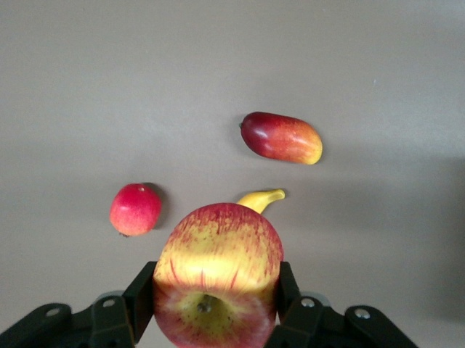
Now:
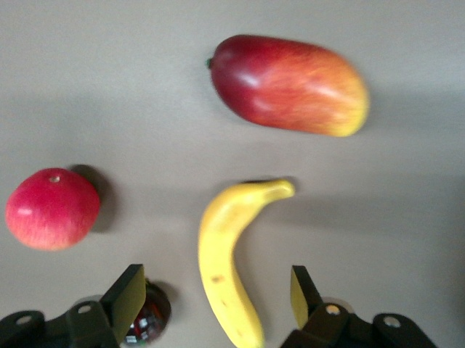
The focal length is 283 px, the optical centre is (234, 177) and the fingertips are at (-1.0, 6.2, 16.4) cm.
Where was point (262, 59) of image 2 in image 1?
[270, 124]
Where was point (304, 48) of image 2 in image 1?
[291, 120]
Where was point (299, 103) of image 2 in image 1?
[289, 147]
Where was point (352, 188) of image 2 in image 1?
[317, 193]
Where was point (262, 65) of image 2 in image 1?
[270, 128]
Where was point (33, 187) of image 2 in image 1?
[130, 193]
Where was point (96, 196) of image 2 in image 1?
[160, 201]
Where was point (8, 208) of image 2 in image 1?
[115, 206]
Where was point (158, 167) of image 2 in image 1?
[200, 183]
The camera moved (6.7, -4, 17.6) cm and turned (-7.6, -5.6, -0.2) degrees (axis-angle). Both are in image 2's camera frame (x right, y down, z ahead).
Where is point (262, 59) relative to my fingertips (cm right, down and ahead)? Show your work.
Match in image 1: (270, 124)
Lens distortion: small
Without the rotation = (270, 124) rotated by (7.6, 5.6, 0.2) degrees = (301, 83)
Parallax in x = 301 - 262 = 39 px
Pixels from centre = 301 - 234 = 67 px
Depth = (focal length × move right - pixels from centre × move ahead) / parallax = (283 × 6.7 - 67 × 17.6) / 39 = (1896.1 - 1179.2) / 39 = 716.9 / 39 = 18.4 cm
Right of the camera = (x - centre x) × depth / focal length = (262 - 234) × 18.4 / 283 = 1.8 cm
Down from the camera = (y - centre y) × depth / focal length = (59 - 177) × 18.4 / 283 = -7.7 cm
From the fingertips = (right, down, depth) - fingertips = (1.8, -7.7, 18.4) - (-1.0, 6.2, 16.4) = (2.8, -13.9, 2.0) cm
If I closed now, would that point be between the fingertips? no
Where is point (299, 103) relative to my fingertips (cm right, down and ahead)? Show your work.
Match in image 1: (289, 147)
Lens distortion: small
Without the rotation = (289, 147) rotated by (7.6, 5.6, 0.2) degrees = (320, 107)
Parallax in x = 320 - 299 = 21 px
Pixels from centre = 320 - 234 = 86 px
Depth = (focal length × move right - pixels from centre × move ahead) / parallax = (283 × 6.7 - 86 × 17.6) / 21 = (1896.1 - 1513.6) / 21 = 382.5 / 21 = 18.2 cm
Right of the camera = (x - centre x) × depth / focal length = (299 - 234) × 18.2 / 283 = 4.2 cm
Down from the camera = (y - centre y) × depth / focal length = (103 - 177) × 18.2 / 283 = -4.8 cm
From the fingertips = (right, down, depth) - fingertips = (4.2, -4.8, 18.2) - (-1.0, 6.2, 16.4) = (5.2, -11.0, 1.8) cm
If I closed now, would that point be between the fingertips? no
